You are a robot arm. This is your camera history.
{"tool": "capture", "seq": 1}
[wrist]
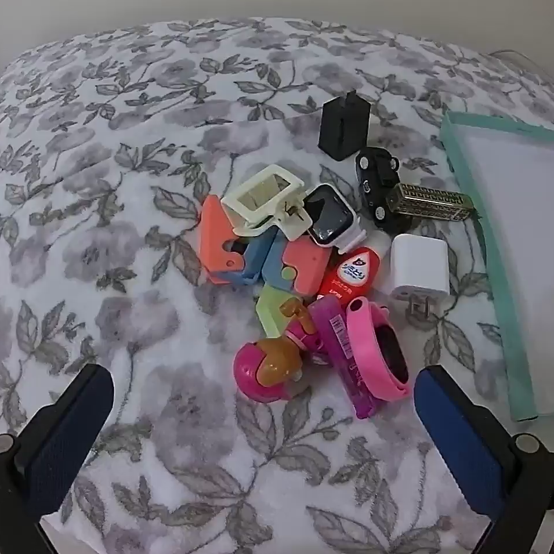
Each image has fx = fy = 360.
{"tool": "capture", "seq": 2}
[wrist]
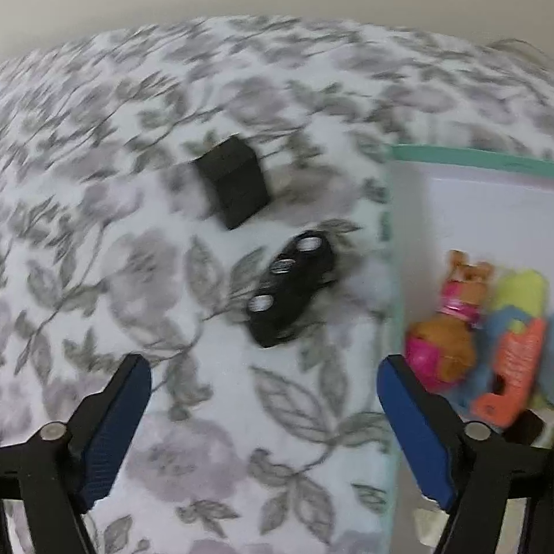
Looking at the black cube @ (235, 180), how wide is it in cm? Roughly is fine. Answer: Close to 4cm.
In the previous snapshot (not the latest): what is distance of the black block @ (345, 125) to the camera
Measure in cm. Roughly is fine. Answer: Close to 28cm.
